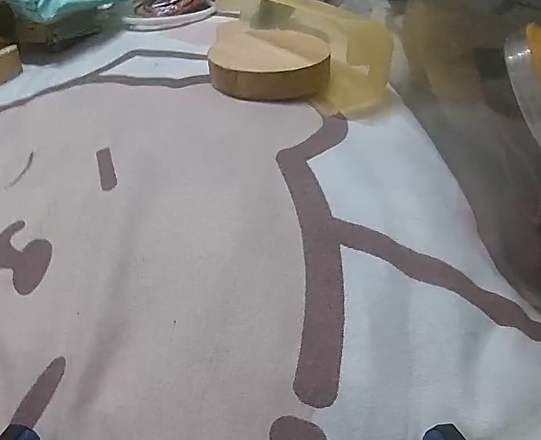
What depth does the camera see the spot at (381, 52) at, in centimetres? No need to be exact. Its depth is about 21 cm.
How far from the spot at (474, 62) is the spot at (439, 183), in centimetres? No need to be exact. Somewhere around 5 cm.
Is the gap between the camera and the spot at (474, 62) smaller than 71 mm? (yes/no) no
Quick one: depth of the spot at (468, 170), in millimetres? About 172 mm from the camera.
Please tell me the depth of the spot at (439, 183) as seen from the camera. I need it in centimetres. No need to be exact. Approximately 17 cm.
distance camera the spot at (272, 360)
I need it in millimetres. About 113 mm from the camera.
